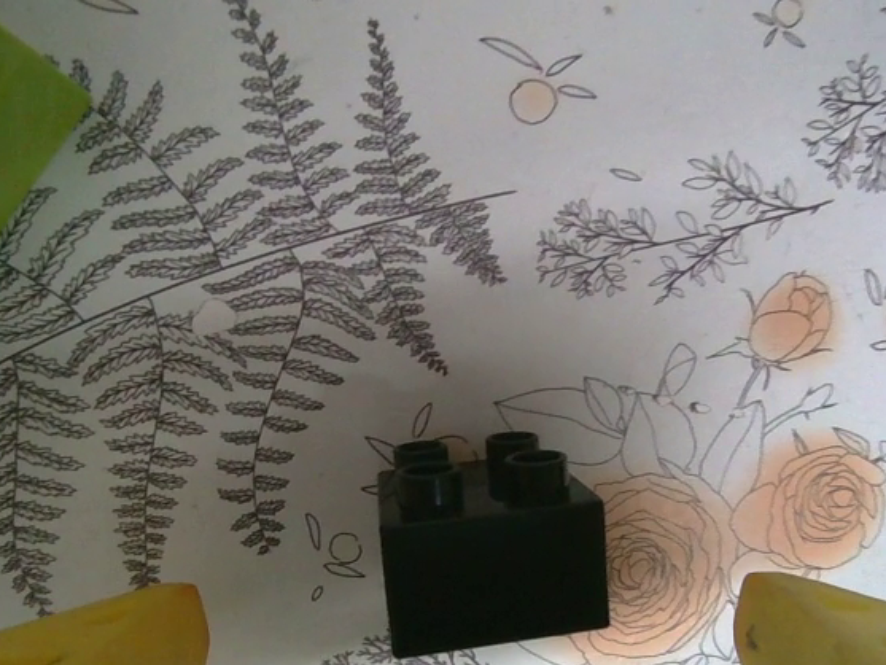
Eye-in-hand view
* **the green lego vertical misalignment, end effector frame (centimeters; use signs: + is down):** -6.9
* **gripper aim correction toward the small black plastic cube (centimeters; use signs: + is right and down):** 0.3, -1.5
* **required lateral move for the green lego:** left
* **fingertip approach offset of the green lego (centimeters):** 2.5
